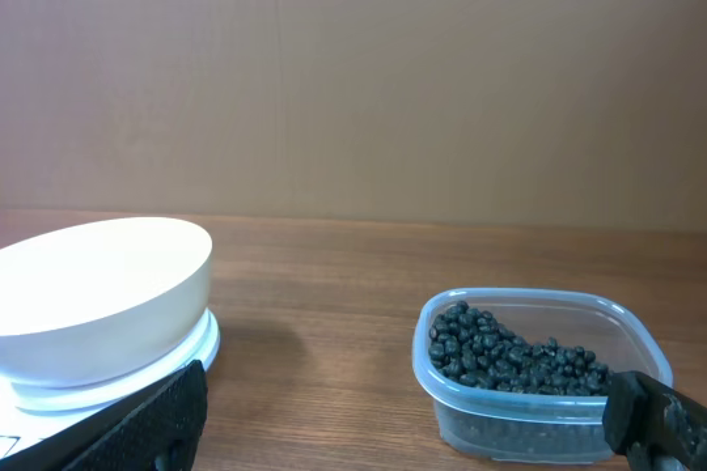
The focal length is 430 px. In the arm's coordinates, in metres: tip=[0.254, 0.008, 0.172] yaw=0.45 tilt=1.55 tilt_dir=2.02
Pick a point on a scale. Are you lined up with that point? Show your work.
Scale: pixel (41, 411)
Spot straight below the gripper: below the image
Offset right in the image ≈ -0.244 m
Offset up in the image ≈ 0.129 m
Image right, in the arm's axes = (cos(yaw), sin(yaw)) = (cos(0.45), sin(0.45)) = (0.900, 0.435)
Image up, in the arm's axes = (-sin(yaw), cos(yaw)) = (-0.435, 0.900)
Move = offset right × image right + offset up × image up = -0.244 × (0.900, 0.435) + 0.129 × (-0.435, 0.900) = (-0.276, 0.010) m
Target = tip + move = (0.254, 0.008) + (-0.276, 0.010) = (-0.022, 0.018) m
Length of the move = √((-0.276)² + 0.010²) = 0.276 m
Lined up (within 0.02 m)? 0.276 ≥ 0.02, so no
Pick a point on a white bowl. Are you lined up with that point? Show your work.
White bowl: pixel (105, 281)
Spot straight below the gripper: below the image
Offset right in the image ≈ -0.274 m
Offset up in the image ≈ 0.250 m
Image right, in the arm's axes = (cos(yaw), sin(yaw)) = (cos(0.45), sin(0.45)) = (0.900, 0.435)
Image up, in the arm's axes = (-sin(yaw), cos(yaw)) = (-0.435, 0.900)
Move = offset right × image right + offset up × image up = -0.274 × (0.900, 0.435) + 0.250 × (-0.435, 0.900) = (-0.355, 0.106) m
Target = tip + move = (0.254, 0.008) + (-0.355, 0.106) = (-0.101, 0.114) m
Length of the move = √((-0.355)² + 0.106²) = 0.370 m
Lined up (within 0.02 m)? 0.370 ≥ 0.02, so no
